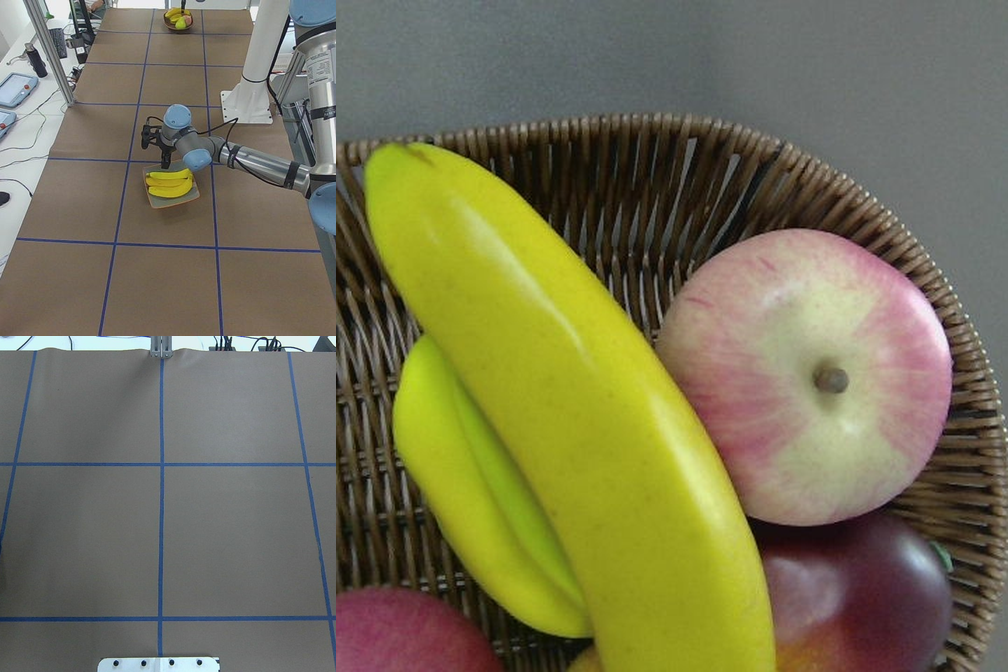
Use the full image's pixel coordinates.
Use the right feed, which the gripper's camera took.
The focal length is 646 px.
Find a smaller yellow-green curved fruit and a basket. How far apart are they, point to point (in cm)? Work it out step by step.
Smaller yellow-green curved fruit: pixel (471, 490), depth: about 16.7 cm
Basket: pixel (616, 154), depth: about 20.8 cm
Difference across the image: about 10.5 cm
Depth difference = 20.8 - 16.7 = 4.1 cm
Total distance = sqrt(difference across the image^2 + depth difference^2) = sqrt(10.5^2 + 4.1^2) = 11.3 cm
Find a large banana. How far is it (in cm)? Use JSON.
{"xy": [573, 420], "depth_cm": 13.7}
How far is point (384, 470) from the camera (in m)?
0.217
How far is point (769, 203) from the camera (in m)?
0.222
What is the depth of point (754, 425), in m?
0.162
